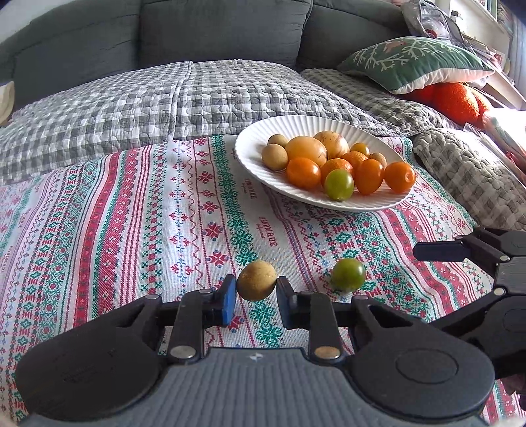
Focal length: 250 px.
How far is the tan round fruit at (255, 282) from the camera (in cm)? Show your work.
Actual size ≈ 2.7 cm
Edge pixels: (246, 300), (266, 262)
Size in pixels = √((266 − 246)² + (300 − 262)²) = 43 px
Depth = focal length × actual size / size in pixels = 250 × 2.7 / 43 = 15.7 cm
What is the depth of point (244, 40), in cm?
62.5
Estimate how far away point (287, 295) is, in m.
0.12
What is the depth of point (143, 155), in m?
0.29
